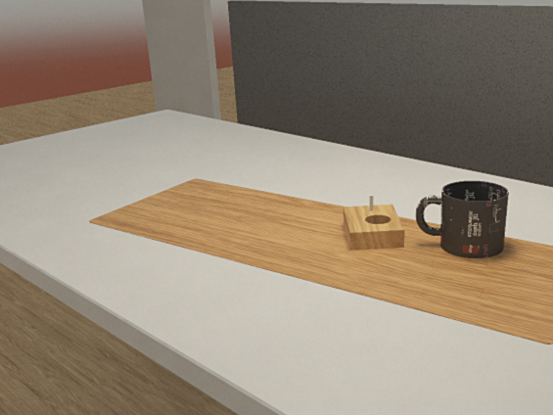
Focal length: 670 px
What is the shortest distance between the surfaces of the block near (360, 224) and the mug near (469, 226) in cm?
1.6
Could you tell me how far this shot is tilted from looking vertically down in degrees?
70
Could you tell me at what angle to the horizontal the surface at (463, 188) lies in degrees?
89
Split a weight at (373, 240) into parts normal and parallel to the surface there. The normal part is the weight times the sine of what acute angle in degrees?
0
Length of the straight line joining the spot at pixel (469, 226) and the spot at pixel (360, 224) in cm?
12.8
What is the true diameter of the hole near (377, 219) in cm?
3.1
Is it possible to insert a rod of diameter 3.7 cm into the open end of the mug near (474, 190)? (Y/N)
Y
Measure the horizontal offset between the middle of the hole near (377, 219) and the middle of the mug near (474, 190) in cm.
11.0
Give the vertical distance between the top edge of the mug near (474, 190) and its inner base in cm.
6.3
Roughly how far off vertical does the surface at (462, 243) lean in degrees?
1
